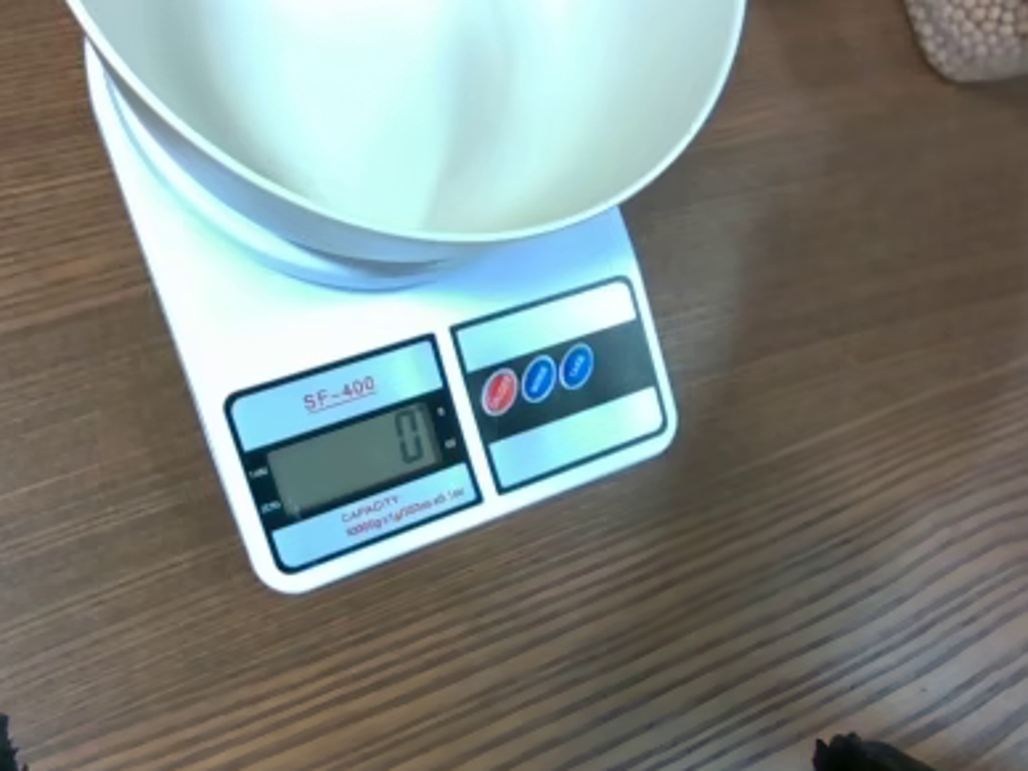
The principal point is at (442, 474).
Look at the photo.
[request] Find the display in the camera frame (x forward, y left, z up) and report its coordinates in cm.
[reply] (25.8, 2.4, 0.5)
